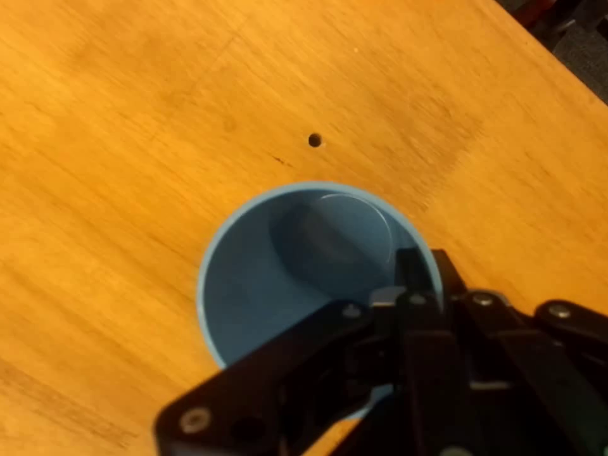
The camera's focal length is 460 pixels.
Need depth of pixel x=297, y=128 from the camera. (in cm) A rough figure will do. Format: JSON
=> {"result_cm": 32}
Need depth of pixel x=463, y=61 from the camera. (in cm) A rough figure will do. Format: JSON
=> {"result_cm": 32}
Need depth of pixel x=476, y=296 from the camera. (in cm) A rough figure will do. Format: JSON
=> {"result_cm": 13}
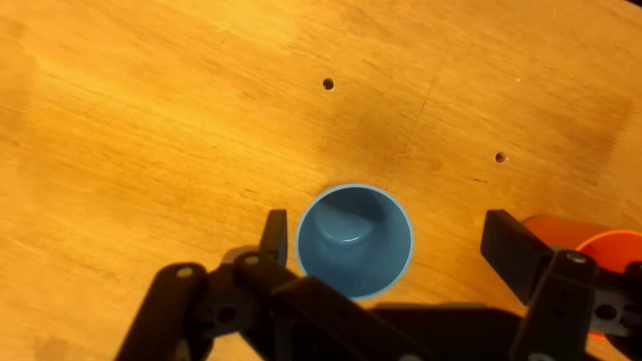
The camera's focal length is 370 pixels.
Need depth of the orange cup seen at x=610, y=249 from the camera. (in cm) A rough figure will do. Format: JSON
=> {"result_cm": 30}
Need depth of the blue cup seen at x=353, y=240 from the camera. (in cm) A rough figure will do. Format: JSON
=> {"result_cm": 33}
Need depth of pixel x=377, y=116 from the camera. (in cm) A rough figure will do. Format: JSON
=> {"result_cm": 32}
